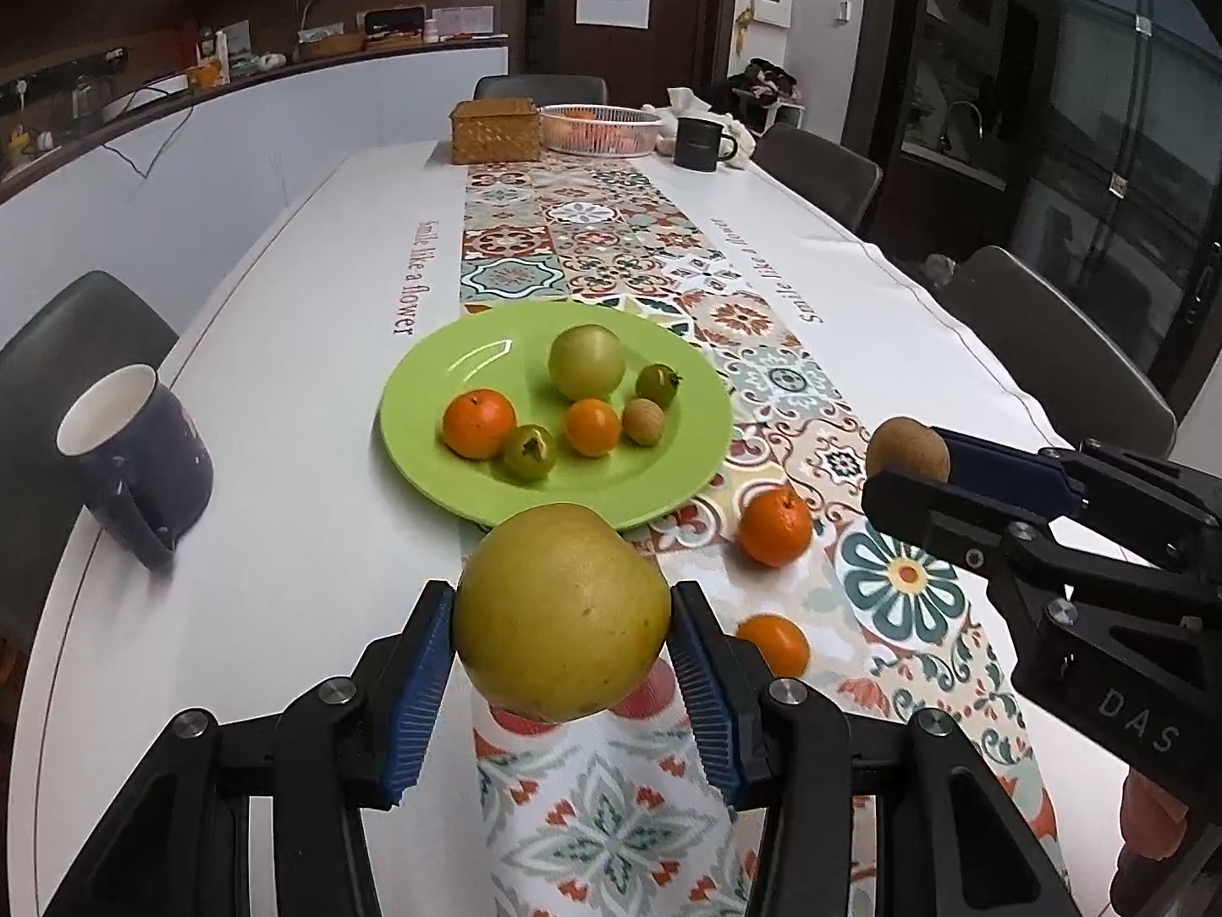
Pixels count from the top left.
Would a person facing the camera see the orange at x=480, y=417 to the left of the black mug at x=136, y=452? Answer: Yes
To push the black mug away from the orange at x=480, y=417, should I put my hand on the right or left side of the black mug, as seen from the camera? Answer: Right
